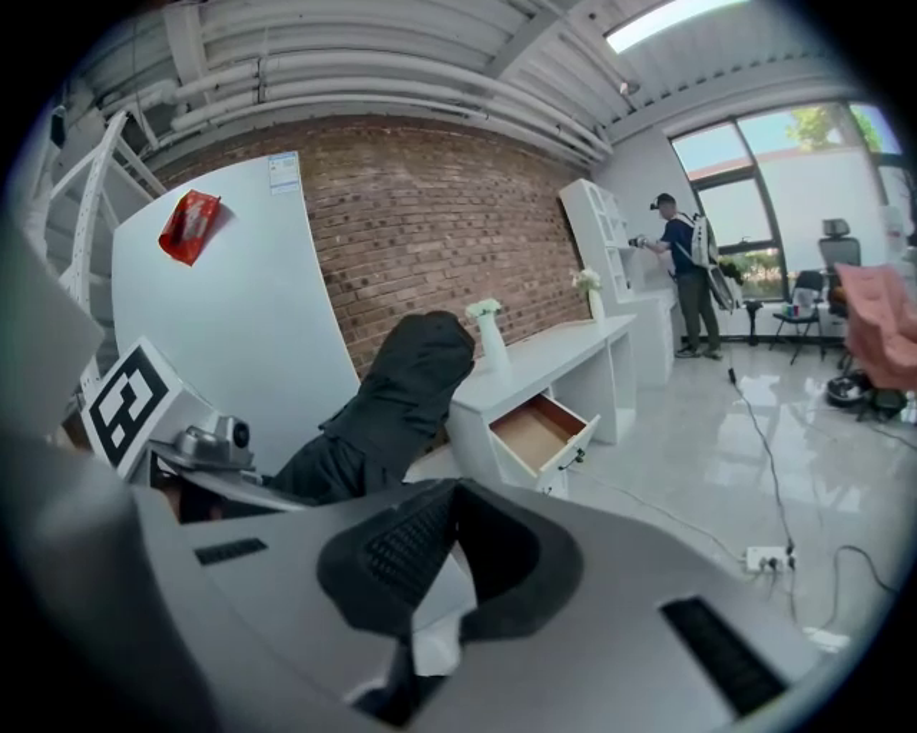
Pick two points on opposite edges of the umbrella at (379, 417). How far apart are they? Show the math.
Physical span ≈ 5.8 cm
Edge pixels: (354, 396), (422, 453)
Apparent span = √((422 - 354)² + (453 - 396)²) = 89 px
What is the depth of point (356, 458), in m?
0.104
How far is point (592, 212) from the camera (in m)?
1.475
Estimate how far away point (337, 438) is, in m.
0.111
